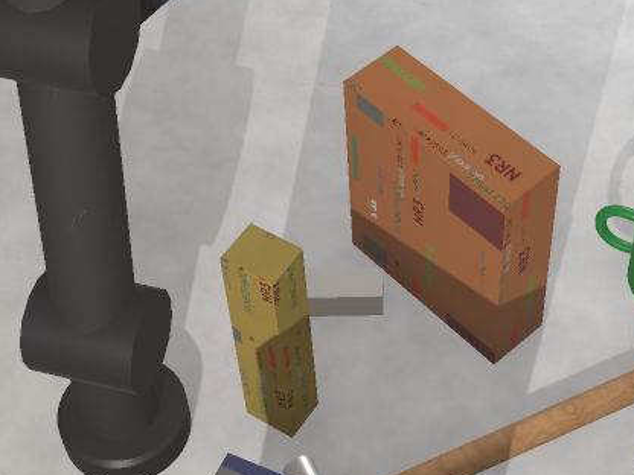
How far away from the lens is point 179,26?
58.75 inches

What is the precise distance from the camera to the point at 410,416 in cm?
119.6

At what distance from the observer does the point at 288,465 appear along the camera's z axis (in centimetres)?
114.8

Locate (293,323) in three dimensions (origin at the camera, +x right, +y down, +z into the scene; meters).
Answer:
(-0.018, 0.064, 1.085)

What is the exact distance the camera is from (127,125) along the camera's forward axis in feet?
4.63

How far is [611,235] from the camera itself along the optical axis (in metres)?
1.26

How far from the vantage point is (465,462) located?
1.14 metres

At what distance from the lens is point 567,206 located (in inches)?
52.03

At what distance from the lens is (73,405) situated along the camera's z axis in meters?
1.18

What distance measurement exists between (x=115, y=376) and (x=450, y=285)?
30.0cm

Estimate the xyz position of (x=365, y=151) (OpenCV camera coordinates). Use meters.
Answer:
(0.039, -0.070, 1.182)

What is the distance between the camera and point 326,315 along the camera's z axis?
126.1cm

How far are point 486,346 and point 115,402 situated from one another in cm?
31.3

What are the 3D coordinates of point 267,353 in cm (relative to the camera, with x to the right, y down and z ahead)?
(-3.7, 8.8, 110.4)
